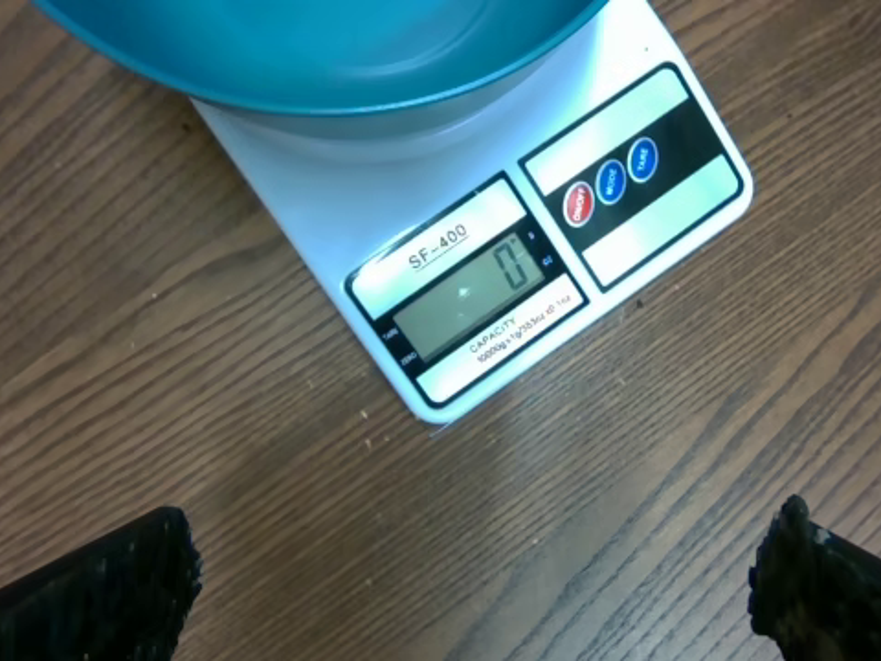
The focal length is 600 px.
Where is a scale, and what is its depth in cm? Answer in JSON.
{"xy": [479, 228], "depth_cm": 20.5}
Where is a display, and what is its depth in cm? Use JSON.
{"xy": [500, 274], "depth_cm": 20.8}
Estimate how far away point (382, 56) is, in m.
0.21
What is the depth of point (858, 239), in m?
0.24
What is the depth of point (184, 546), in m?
0.09
